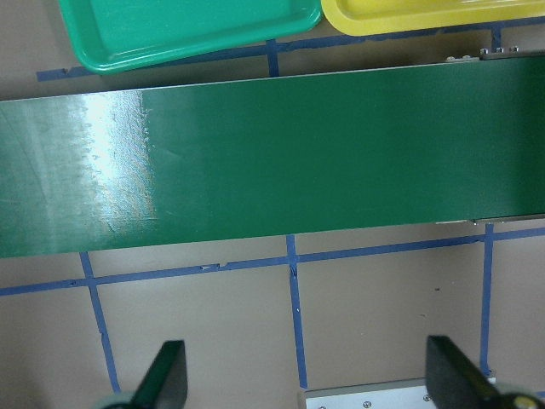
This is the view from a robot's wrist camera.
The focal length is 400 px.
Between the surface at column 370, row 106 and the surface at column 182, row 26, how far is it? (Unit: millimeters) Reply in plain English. ~208 mm
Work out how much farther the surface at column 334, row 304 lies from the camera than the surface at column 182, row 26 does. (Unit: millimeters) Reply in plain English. 89 mm.
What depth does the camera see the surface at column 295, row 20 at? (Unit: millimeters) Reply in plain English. Somewhere near 385 mm.
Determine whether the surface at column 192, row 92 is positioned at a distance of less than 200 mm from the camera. no
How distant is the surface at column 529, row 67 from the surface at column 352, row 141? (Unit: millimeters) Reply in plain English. Looks like 171 mm.
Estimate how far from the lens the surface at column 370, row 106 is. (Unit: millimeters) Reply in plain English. Maybe 362 mm.
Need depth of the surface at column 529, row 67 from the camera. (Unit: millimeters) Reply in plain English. 356 mm, roughly.
